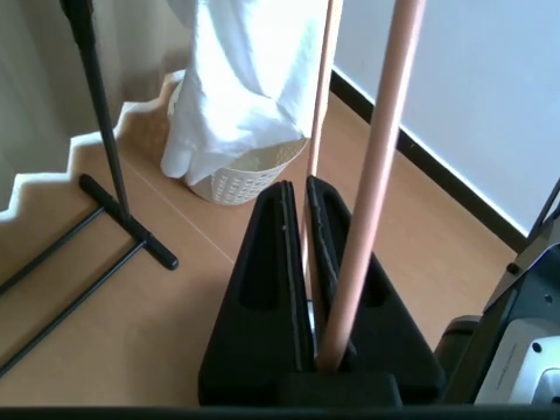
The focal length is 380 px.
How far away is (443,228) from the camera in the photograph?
1.420 meters

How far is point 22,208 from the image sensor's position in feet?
3.555

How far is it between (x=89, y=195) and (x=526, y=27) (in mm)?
1306

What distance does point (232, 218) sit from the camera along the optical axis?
124.6 centimetres

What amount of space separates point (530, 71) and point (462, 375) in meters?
1.031

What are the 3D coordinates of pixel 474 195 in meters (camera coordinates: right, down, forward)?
(0.716, -0.054, 1.420)

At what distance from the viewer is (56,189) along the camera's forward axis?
1.131 meters

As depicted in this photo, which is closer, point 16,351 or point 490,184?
point 16,351

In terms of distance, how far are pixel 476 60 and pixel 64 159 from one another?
4.124 ft

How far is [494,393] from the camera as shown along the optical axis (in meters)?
0.299

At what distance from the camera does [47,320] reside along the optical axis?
3.246 feet

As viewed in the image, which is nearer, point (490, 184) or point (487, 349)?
point (487, 349)

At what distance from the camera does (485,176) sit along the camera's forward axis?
135.3 centimetres

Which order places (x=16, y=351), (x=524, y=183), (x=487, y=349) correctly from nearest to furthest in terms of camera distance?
1. (x=487, y=349)
2. (x=16, y=351)
3. (x=524, y=183)

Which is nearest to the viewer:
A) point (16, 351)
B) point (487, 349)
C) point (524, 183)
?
point (487, 349)

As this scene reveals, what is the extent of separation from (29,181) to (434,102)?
1.320m

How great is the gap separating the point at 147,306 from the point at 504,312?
948 millimetres

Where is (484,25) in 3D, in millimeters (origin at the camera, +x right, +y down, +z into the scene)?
(557, -505, 1043)

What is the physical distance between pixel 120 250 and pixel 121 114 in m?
0.485

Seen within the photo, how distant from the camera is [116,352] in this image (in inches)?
39.60

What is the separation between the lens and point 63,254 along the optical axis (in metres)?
1.066

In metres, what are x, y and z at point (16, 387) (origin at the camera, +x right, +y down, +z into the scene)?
(-0.661, 0.447, 0.921)
